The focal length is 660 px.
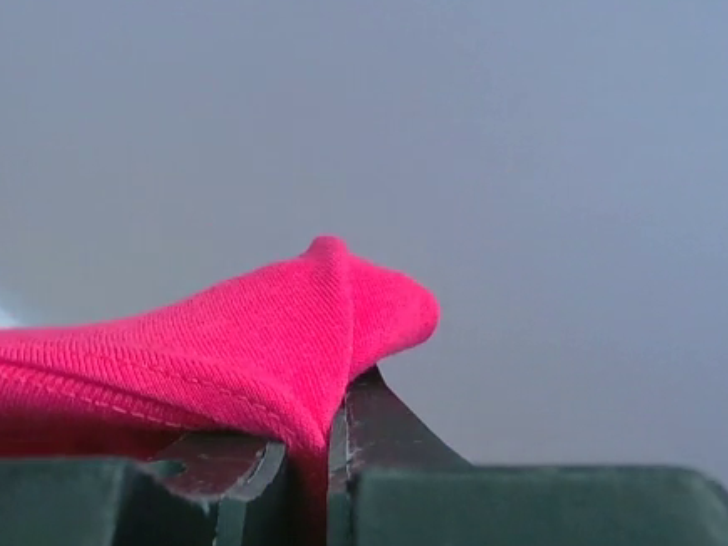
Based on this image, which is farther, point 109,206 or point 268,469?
point 109,206

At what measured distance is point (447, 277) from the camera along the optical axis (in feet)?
1.728

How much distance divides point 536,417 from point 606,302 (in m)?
0.118

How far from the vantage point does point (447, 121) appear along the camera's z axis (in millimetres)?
482

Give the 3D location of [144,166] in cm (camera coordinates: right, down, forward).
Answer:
(-19.7, -9.6, 58.8)

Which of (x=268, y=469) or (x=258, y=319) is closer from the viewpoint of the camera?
(x=268, y=469)

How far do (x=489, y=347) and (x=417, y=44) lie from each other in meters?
0.242

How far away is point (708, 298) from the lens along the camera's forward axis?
472 millimetres

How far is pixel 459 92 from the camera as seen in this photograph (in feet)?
1.546

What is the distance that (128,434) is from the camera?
0.307ft

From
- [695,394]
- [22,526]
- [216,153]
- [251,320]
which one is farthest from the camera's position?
[216,153]

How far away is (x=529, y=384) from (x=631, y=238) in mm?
144

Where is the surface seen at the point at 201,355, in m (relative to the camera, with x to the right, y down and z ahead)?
(-0.023, 0.012, 0.095)

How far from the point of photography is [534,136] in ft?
1.529

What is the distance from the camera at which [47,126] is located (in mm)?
609

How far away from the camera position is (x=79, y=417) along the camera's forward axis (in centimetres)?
9.0

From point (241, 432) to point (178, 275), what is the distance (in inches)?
22.19

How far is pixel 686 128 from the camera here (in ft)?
1.424

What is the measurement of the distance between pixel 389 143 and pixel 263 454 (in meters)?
0.439

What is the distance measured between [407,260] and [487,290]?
6.7cm

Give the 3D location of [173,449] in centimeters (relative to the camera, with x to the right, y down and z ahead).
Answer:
(-2.4, 2.2, 8.2)

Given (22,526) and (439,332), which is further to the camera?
(439,332)

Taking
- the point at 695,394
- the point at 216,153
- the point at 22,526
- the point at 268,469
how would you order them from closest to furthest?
1. the point at 22,526
2. the point at 268,469
3. the point at 695,394
4. the point at 216,153
